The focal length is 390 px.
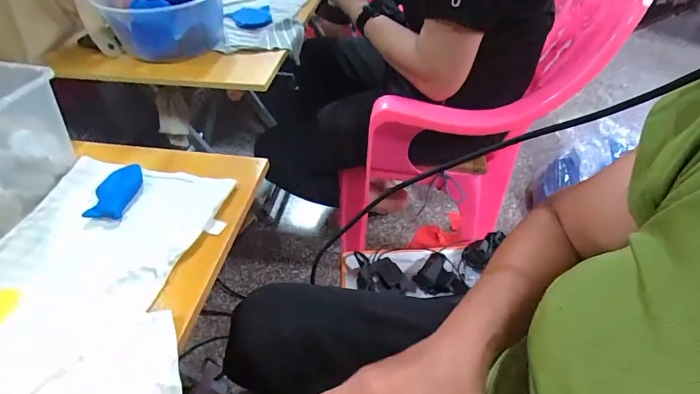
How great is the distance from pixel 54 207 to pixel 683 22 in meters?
2.76

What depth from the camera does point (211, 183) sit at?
1.797 feet

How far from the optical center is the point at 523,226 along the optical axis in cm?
37.1

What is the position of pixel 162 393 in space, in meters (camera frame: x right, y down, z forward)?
(-0.169, 0.177, 0.354)

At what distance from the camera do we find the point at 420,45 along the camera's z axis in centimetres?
63.4

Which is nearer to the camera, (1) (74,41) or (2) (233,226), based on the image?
(2) (233,226)

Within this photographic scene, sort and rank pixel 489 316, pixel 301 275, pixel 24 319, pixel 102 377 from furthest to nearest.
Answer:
pixel 301 275
pixel 24 319
pixel 102 377
pixel 489 316

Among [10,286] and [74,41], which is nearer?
[10,286]

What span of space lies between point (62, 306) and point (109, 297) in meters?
0.05

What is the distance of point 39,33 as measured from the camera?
0.73 meters

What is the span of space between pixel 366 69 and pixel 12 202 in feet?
2.02

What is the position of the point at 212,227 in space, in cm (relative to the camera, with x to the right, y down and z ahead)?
(-17.0, 3.8, 48.4)

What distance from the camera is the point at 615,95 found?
1.84 meters

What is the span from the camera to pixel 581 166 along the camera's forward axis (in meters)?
1.13

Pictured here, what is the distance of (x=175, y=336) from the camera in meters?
0.38

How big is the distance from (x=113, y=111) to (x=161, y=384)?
686 mm

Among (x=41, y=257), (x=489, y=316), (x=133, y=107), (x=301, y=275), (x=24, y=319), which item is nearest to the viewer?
(x=489, y=316)

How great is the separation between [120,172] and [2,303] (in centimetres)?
20.0

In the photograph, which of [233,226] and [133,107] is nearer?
[233,226]

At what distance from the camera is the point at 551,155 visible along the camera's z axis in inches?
50.99

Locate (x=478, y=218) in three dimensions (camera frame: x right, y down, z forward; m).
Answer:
(0.361, 0.060, 1.097)

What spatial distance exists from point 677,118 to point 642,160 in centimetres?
3.0

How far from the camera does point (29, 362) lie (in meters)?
0.37
